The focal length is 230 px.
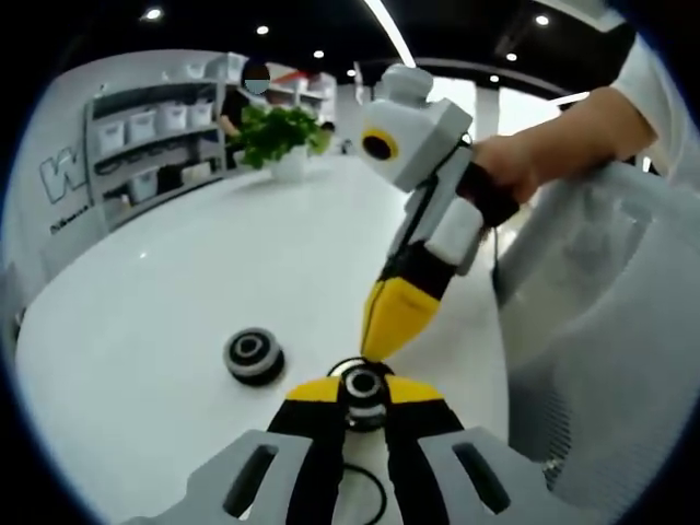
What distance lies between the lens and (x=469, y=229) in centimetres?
10.3

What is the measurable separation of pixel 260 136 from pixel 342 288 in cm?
67.2

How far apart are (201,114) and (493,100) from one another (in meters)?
5.285

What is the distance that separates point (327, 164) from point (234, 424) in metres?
1.258

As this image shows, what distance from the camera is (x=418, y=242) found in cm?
11.5

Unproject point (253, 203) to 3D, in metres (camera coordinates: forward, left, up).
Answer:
(0.529, 0.263, 0.164)

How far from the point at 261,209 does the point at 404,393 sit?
0.495 metres

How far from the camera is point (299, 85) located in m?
2.645

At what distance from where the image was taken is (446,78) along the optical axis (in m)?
3.524

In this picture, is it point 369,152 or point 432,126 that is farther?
point 369,152

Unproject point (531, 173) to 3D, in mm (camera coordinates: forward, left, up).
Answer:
(131, -132, 73)

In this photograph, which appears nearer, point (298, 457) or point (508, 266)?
point (298, 457)

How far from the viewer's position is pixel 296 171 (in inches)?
30.00

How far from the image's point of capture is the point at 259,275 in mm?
254

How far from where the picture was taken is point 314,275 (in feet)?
0.833

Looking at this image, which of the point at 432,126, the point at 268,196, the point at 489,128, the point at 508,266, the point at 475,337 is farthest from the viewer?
the point at 489,128

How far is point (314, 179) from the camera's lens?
0.765 meters

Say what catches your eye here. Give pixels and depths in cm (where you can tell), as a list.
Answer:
- wheel (361, 387): 11.8 cm
- thin black rubber ring (348, 364)
